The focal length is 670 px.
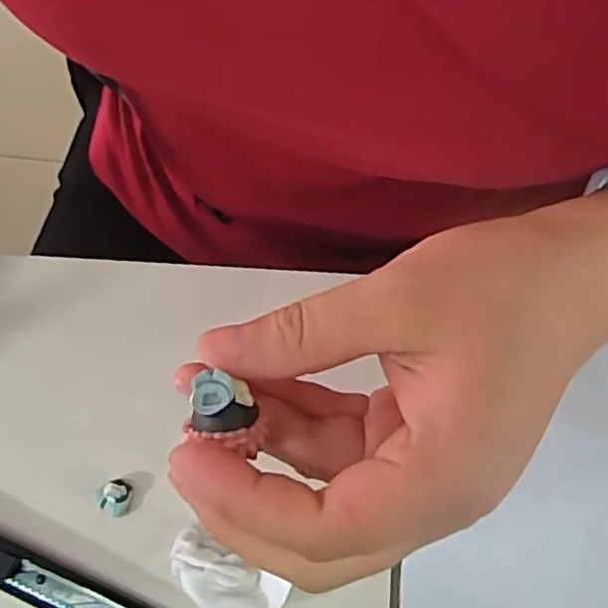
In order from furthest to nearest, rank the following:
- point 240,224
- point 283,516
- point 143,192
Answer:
point 143,192 > point 240,224 > point 283,516

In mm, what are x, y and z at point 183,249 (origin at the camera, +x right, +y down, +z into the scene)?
(-69, -31, 395)

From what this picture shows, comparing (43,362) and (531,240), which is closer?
(531,240)

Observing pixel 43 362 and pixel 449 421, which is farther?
pixel 43 362

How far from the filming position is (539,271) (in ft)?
0.519

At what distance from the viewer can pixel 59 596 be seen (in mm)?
217

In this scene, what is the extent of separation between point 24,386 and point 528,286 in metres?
0.184

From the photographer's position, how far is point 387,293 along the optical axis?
0.511ft

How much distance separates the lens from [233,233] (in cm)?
34.6

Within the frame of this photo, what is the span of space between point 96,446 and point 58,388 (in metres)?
0.027

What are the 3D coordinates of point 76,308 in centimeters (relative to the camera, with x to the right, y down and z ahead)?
(-8.6, 0.2, 25.7)

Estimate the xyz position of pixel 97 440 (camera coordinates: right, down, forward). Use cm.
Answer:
(-7.4, 4.9, 24.1)

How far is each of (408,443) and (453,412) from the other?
0.040 feet

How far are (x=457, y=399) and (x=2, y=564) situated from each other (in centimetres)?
16.5

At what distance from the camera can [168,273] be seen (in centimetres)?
25.9

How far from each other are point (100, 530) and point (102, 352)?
6.4 centimetres

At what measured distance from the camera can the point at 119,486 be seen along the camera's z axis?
23.0 centimetres

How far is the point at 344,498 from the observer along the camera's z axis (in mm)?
142

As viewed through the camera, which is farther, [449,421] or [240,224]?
[240,224]

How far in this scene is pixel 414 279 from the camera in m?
0.157

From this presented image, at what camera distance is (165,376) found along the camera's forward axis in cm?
25.1

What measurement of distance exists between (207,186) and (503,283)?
7.43 inches

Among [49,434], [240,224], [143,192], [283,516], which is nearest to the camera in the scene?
[283,516]
